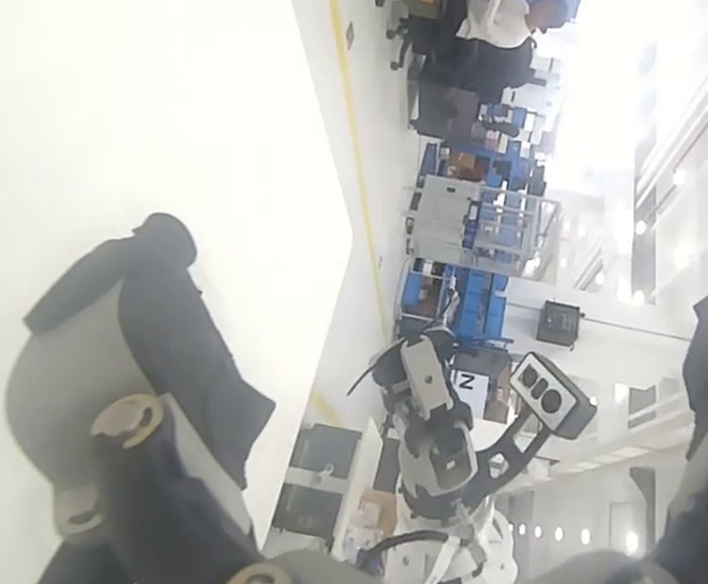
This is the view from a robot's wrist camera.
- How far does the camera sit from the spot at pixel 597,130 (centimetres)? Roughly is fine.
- Approximately 652cm
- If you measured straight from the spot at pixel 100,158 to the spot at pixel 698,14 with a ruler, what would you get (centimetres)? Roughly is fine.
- Approximately 801cm
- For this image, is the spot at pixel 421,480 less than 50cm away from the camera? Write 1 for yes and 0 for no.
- 1
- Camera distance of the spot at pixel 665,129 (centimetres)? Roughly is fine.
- Approximately 654cm
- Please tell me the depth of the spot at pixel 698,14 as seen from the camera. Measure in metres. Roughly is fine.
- Approximately 5.78m
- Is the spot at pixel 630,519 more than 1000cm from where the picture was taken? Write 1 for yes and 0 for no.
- 0
